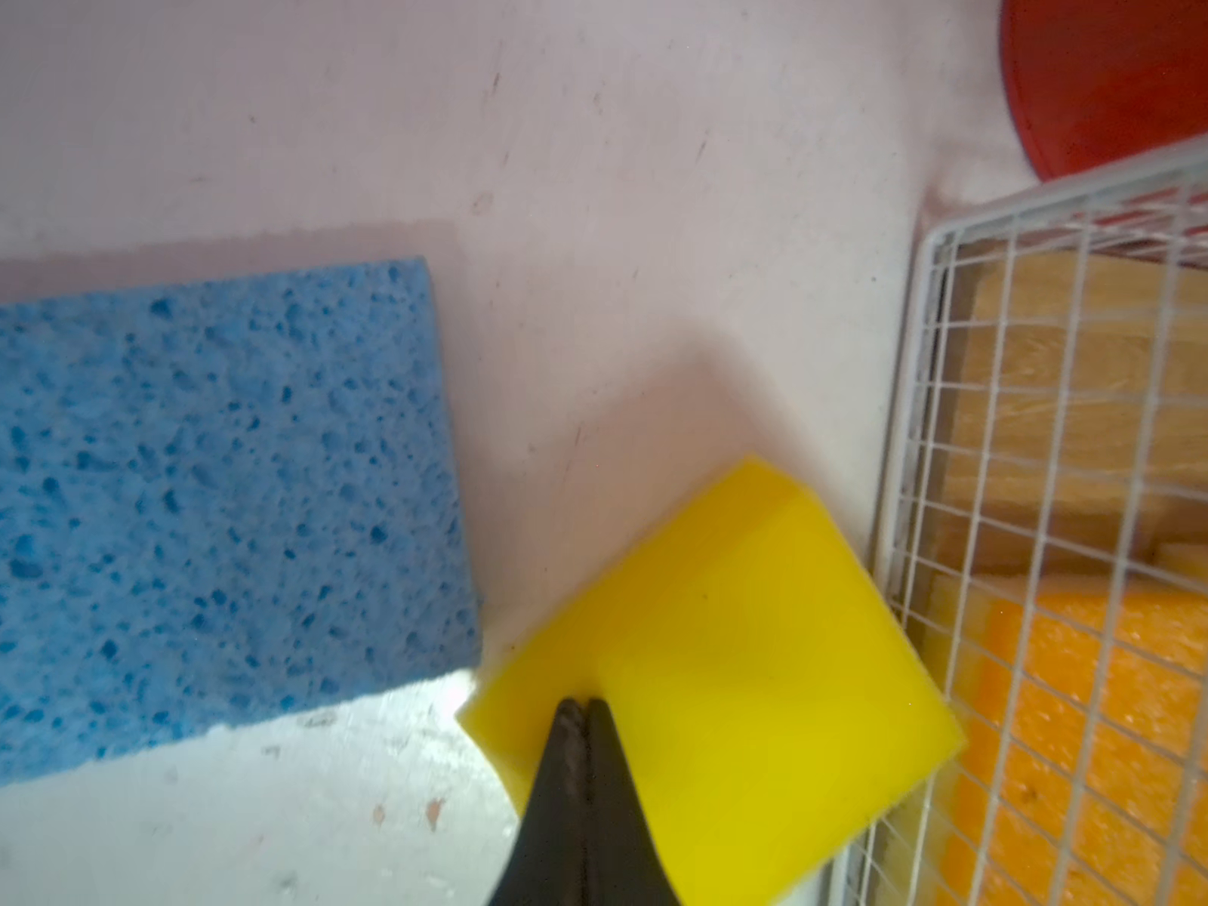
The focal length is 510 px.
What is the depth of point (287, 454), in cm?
9.1
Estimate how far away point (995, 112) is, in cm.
12.1
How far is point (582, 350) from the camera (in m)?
0.11
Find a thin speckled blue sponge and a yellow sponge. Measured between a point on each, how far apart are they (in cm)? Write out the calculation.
Thin speckled blue sponge: pixel (159, 536), depth ~ 8.9 cm
Yellow sponge: pixel (738, 643), depth ~ 9.7 cm
Offset across the image ~ 10.6 cm
Depth offset = 9.7 - 8.9 = 0.8 cm
Distance = sqrt(offset across the image**2 + depth offset**2) = sqrt(10.6**2 + 0.8**2) = 10.6 cm
